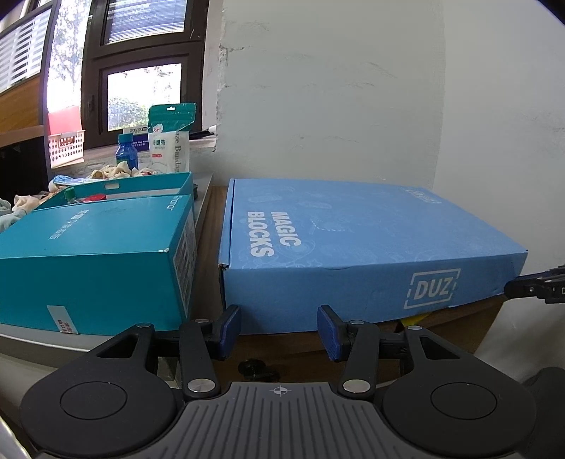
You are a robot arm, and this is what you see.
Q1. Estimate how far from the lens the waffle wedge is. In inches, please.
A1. This photo doesn't show any waffle wedge.

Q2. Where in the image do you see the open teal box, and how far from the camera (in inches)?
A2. (131, 185), 10in

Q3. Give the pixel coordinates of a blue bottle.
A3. (126, 152)

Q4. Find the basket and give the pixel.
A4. (66, 147)

